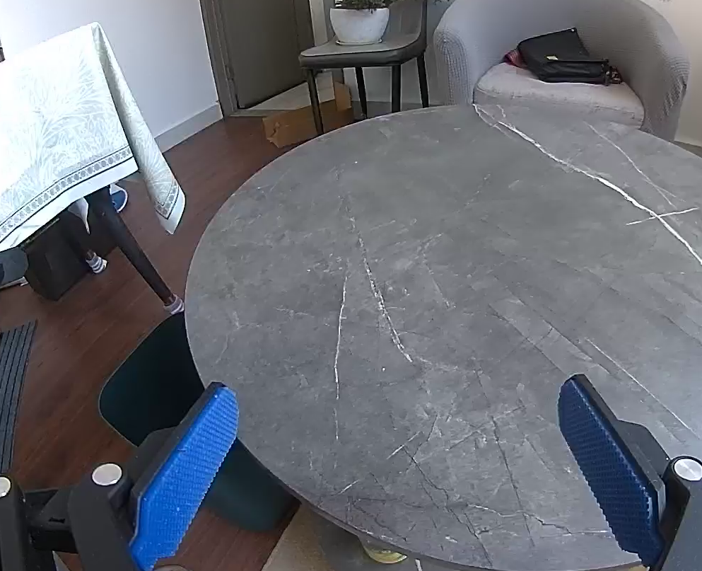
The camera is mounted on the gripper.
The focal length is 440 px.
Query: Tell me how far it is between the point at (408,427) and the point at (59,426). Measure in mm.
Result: 1002 mm.
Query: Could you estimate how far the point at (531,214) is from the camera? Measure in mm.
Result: 284 mm.
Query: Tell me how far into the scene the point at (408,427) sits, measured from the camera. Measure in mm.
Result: 176 mm.
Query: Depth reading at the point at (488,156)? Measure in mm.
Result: 362 mm.
